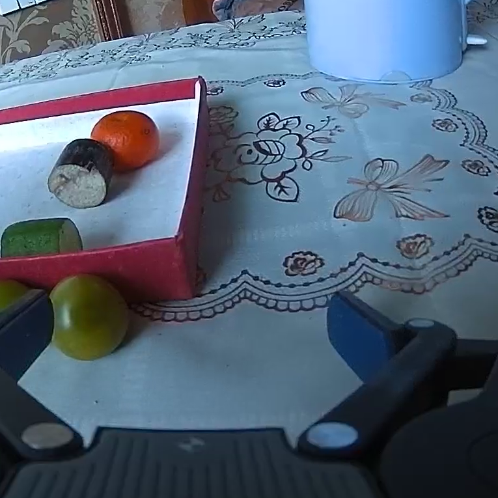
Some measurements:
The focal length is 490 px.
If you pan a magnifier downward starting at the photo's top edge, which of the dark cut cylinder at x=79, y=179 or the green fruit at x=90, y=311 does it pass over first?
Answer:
The dark cut cylinder
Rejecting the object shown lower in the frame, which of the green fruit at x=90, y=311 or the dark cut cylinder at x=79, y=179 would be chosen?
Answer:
The dark cut cylinder
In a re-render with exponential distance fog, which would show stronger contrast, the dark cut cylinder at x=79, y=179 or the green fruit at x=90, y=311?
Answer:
The green fruit
